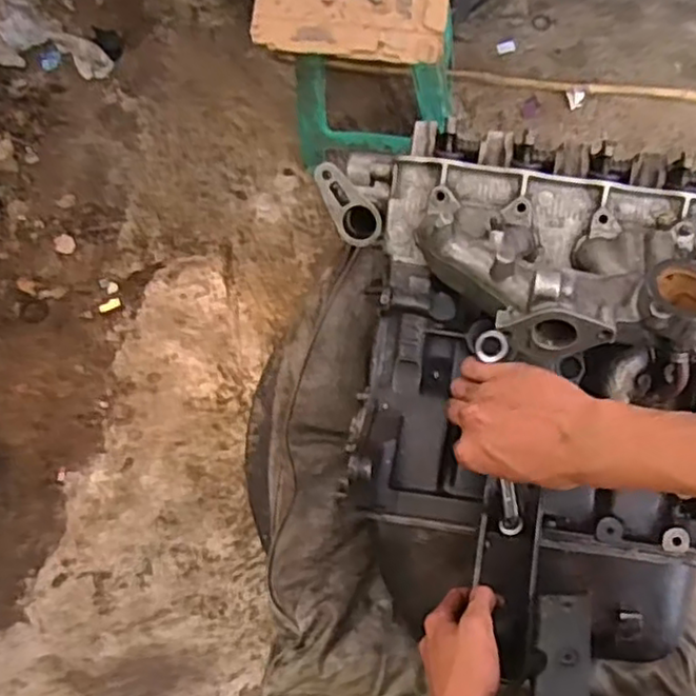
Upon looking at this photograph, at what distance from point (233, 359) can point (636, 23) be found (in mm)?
1155

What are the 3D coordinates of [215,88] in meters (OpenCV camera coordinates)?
(-0.270, -0.541, 1.631)

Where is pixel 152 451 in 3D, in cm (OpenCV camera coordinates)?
(-36.6, 20.5, 140.2)

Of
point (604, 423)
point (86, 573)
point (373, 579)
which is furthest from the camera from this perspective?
point (86, 573)

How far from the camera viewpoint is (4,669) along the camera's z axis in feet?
4.237

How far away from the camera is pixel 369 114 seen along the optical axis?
63.93 inches

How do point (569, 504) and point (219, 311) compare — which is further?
point (219, 311)

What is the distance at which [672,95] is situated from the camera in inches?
59.56

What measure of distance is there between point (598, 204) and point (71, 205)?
1.210 metres

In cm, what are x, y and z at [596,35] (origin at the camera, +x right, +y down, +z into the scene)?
(55.7, -68.4, 159.1)

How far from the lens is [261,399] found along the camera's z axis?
0.892 metres

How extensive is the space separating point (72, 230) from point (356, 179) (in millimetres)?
1000

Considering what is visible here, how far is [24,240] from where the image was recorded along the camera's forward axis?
1.526 meters

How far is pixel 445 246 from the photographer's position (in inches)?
23.11

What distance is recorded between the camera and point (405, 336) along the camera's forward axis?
656 millimetres

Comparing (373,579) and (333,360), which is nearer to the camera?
(373,579)

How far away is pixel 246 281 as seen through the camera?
1.520 meters

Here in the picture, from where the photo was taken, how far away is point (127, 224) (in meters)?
1.542

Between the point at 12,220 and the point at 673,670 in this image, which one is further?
the point at 12,220

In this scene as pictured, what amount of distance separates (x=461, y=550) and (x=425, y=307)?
226 mm

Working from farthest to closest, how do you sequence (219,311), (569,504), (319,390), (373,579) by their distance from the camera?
(219,311) → (319,390) → (373,579) → (569,504)

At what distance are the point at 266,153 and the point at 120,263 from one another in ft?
1.260

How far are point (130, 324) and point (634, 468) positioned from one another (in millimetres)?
1251
